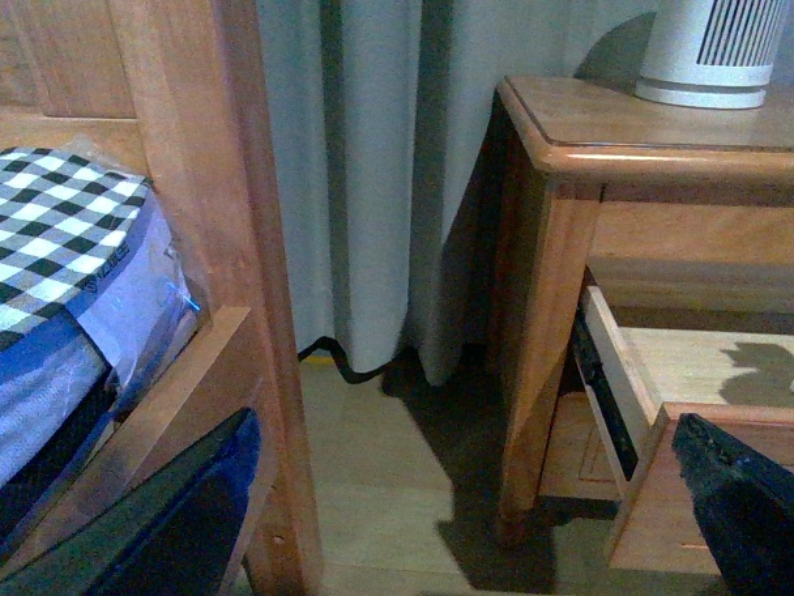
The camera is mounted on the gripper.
Operator: How far ahead, along the approach direction, is the checked cover near (68, 209) from the gripper fingers? Report lengths in centimeters.
Robot: 18.7
Operator: How far laterally do the gripper fingers have to travel to be aligned with the checked cover near (68, 209)? Report lengths in centimeters. Positive means right.
Robot: -19.1
